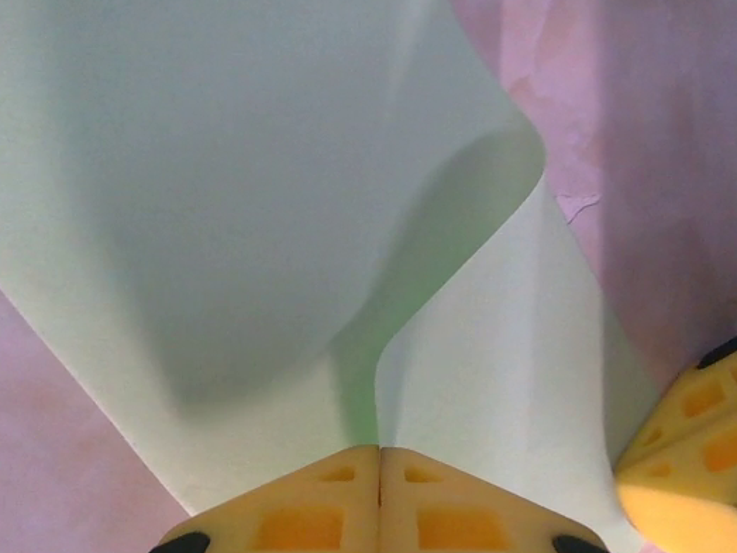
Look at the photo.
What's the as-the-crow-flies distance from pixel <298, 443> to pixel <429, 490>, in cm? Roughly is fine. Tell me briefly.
distance from pixel <298, 443> to pixel <429, 490> is roughly 3 centimetres
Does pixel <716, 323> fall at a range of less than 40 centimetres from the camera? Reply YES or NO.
YES
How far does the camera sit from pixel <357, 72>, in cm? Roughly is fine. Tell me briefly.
The distance from the camera to pixel <357, 72> is 11 centimetres.
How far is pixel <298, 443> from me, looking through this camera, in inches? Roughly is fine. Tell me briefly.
The range from the camera to pixel <298, 443> is 4 inches.
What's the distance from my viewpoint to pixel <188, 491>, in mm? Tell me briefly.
Pixel <188, 491> has a depth from the camera of 95 millimetres.
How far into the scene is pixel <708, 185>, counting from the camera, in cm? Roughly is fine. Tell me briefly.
The depth of pixel <708, 185> is 15 centimetres.
